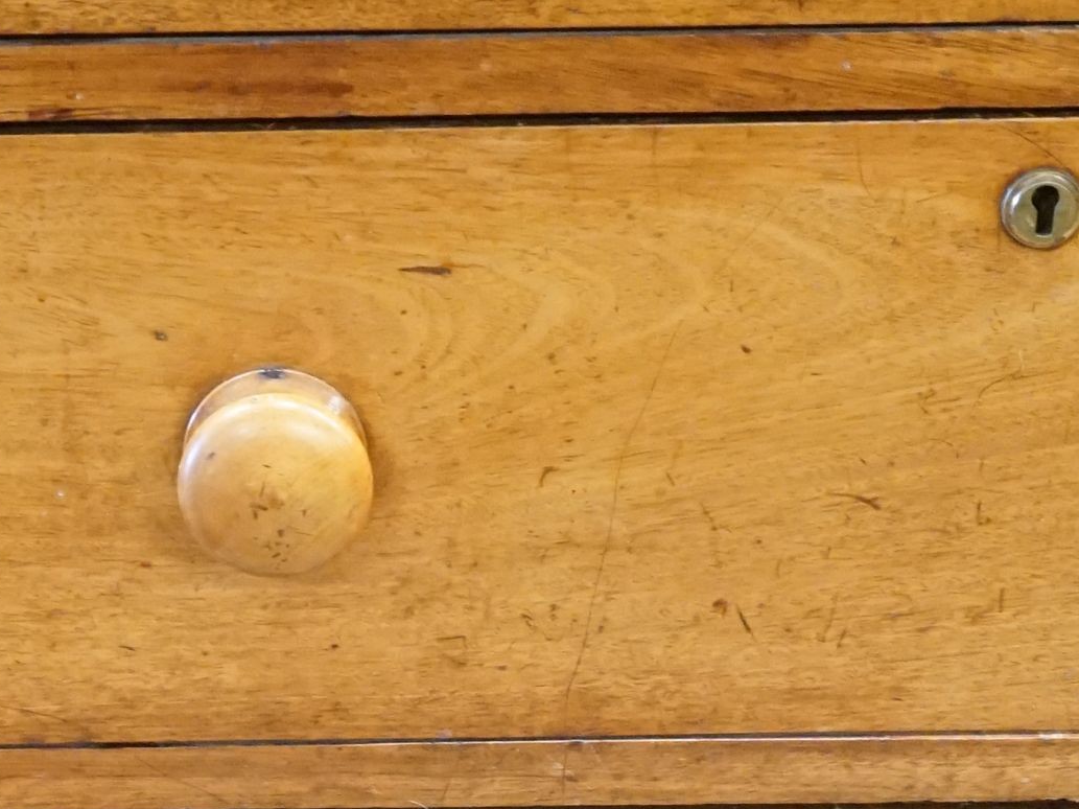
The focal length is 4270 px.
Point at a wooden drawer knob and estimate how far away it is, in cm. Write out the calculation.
Pixel: (275, 470)
Edges: (262, 373), (287, 574)
Size in pixels = √((287 − 262)² + (574 − 373)²) = 203 px
True size ≈ 7.2 cm
Distance = focal length × true size / size in pixels = 4270 × 7.2 / 203 = 151.4 cm
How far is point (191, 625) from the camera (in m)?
1.59
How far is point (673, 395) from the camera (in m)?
1.54
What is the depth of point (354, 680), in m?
1.60
